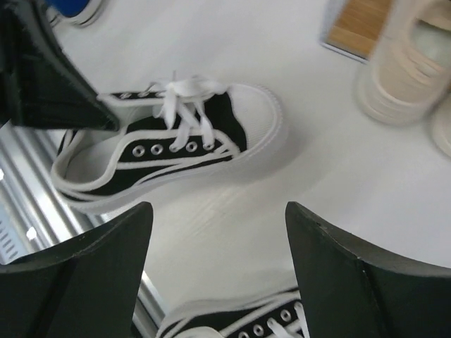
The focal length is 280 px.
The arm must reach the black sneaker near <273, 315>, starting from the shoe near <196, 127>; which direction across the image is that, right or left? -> right
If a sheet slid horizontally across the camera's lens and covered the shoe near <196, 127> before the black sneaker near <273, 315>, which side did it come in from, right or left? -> left
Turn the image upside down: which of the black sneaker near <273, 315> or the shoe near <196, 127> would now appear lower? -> the shoe
